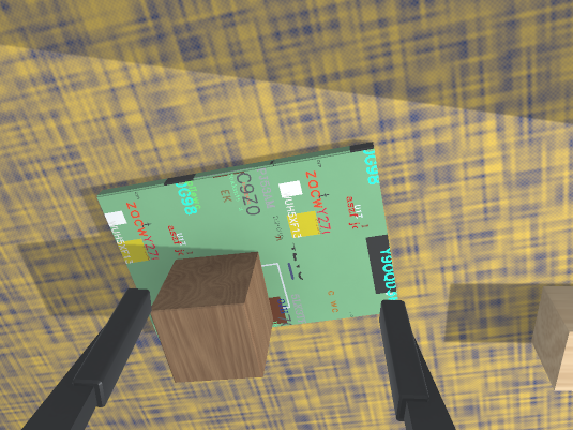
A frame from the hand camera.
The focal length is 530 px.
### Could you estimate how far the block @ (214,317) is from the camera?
30.7 cm

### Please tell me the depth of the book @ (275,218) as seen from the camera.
33.8 cm

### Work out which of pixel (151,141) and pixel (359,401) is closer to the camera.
Pixel (151,141)

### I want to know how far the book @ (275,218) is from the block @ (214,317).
7.5 cm

